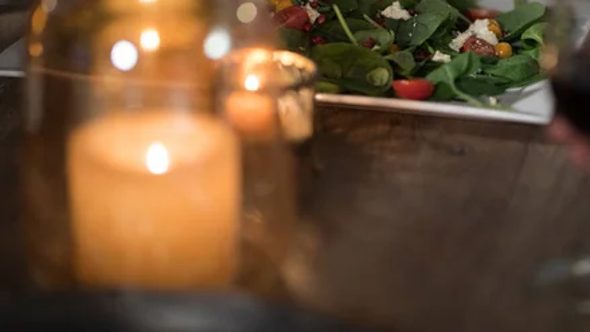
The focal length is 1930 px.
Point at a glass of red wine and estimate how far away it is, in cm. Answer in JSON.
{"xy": [586, 109], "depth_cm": 118.8}
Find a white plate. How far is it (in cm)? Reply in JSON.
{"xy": [510, 104], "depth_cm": 142.3}
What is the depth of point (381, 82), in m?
1.43
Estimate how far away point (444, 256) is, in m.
1.24
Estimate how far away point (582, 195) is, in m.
1.33
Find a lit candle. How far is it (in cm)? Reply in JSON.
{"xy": [155, 200], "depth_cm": 122.7}
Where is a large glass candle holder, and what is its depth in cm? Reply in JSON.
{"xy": [141, 113], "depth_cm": 127.4}
